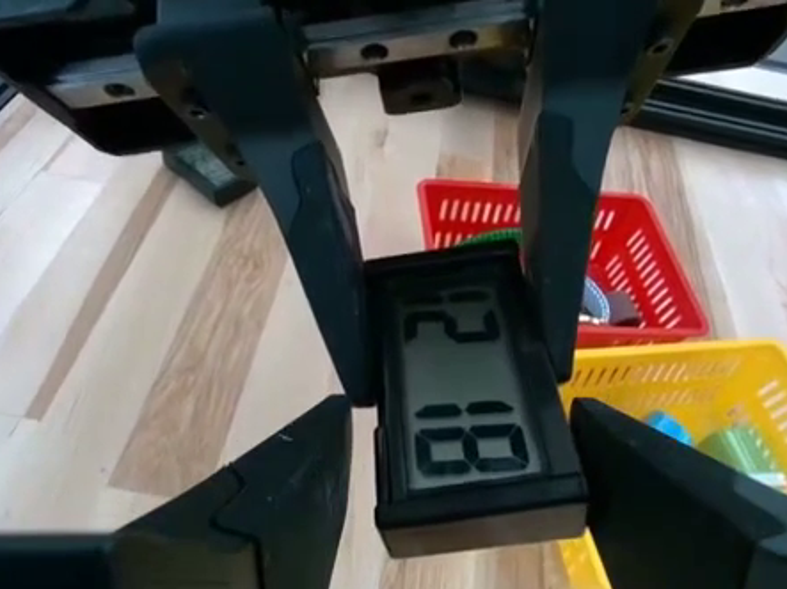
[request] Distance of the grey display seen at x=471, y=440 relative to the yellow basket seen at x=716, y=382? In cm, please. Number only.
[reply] 27.9
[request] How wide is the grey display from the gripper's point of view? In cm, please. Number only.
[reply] 2.2
